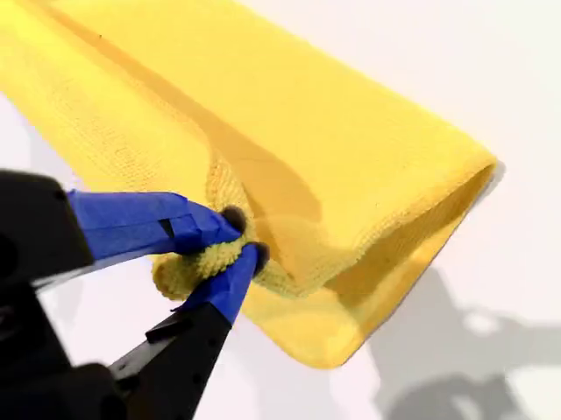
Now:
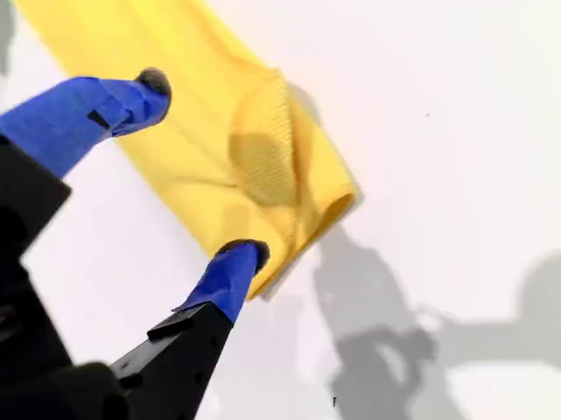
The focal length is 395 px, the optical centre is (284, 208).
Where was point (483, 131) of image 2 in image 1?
[544, 202]
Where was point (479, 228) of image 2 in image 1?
out of view
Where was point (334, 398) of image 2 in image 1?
out of view
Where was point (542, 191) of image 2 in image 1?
out of view
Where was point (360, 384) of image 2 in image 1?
out of view
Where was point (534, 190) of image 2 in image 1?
out of view
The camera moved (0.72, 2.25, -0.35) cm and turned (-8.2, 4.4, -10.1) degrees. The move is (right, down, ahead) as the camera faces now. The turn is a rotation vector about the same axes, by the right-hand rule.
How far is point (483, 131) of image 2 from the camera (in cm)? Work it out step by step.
In image 1: (544, 202)
Lens distortion: small
With the camera's turn undone = (544, 202) rotated by (8.2, -4.4, 10.1) degrees = (506, 188)
Disparity in y = 188 − 131 = 57 px
Pixels from centre = 188 − 208 = -20 px
Depth = (focal length × move down − pixels from centre × move ahead) / disparity = (395 × 2.25 − (-20) × (-0.35)) / 57 = (888.75 − 7) / 57 = 881.75 / 57 = 15.5 cm
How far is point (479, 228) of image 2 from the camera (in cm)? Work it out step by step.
In image 1: out of view, so can't triangulate
Estimated depth ≈ 16.6 cm
